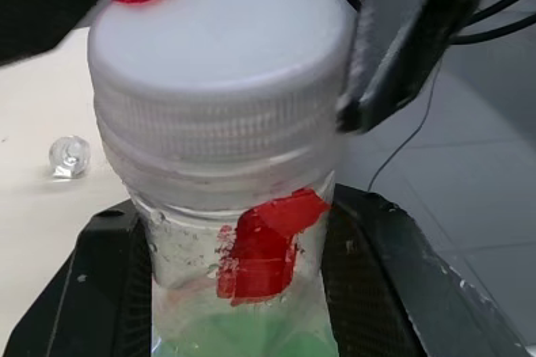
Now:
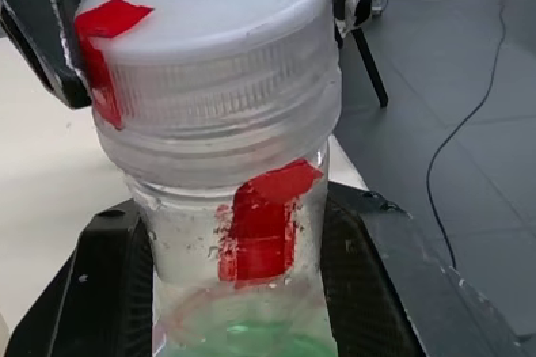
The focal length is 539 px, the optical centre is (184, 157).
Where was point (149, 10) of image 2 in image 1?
moved
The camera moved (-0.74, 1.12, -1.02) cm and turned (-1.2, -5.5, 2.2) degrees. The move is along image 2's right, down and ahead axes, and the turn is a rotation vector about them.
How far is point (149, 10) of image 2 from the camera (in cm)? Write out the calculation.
In image 1: it moved, so can't triangulate
Depth by eye ≈ 7.2 cm
